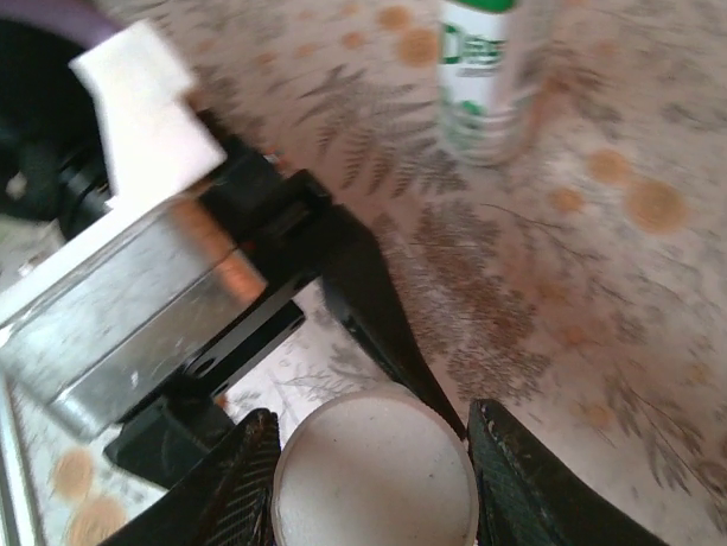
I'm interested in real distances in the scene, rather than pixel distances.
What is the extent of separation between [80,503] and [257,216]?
0.842ft

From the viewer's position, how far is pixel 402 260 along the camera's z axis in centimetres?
31.2

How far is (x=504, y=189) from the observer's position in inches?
12.59

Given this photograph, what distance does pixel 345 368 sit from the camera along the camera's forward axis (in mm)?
291

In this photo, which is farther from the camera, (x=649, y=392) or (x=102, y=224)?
(x=649, y=392)

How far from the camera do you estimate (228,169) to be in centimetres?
8.8

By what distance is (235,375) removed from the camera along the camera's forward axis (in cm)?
17.9

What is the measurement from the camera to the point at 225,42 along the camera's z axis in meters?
0.410

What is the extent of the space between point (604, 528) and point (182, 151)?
87 millimetres

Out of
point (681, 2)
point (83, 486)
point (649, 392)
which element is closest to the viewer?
point (649, 392)

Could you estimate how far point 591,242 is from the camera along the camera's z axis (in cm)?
29.8

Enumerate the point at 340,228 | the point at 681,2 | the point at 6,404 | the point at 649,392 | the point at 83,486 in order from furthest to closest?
the point at 681,2, the point at 6,404, the point at 83,486, the point at 649,392, the point at 340,228

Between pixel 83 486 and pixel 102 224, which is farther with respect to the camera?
pixel 83 486

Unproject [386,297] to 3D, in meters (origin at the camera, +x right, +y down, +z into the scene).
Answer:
(0.007, 0.008, 0.148)

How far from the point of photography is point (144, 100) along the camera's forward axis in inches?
3.29

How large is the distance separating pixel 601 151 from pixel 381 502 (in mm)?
318

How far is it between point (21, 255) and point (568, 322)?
0.403 metres

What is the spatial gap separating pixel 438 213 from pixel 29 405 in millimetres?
310

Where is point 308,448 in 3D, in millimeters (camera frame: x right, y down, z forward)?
(-9, 27, 72)

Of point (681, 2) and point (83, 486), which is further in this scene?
point (681, 2)

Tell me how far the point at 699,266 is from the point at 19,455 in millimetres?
451

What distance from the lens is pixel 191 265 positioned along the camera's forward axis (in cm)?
7.7

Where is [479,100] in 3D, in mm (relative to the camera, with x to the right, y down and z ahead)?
(67, -99, 264)
